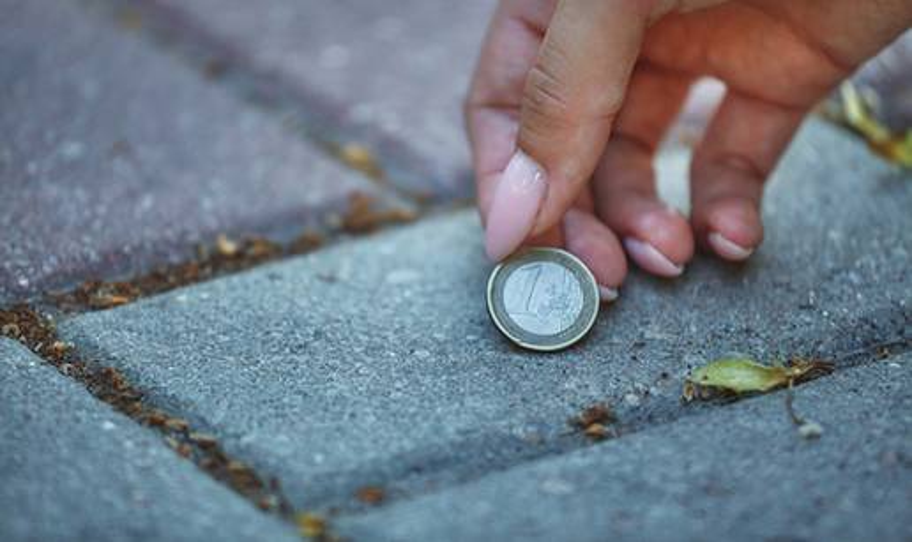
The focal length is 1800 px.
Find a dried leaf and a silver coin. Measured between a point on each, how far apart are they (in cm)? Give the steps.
Dried leaf: pixel (748, 376), depth ≈ 35.3 cm
Silver coin: pixel (543, 299), depth ≈ 37.4 cm
Gap across the image ≈ 4.2 cm
Depth gap = 37.4 - 35.3 = 2.1 cm
Straight-line distance = √(gap across the image² + depth gap²) = √(4.2² + 2.1²) = 4.7 cm
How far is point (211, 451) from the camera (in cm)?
33.3
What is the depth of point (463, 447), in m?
0.335
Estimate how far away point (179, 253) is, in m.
0.410
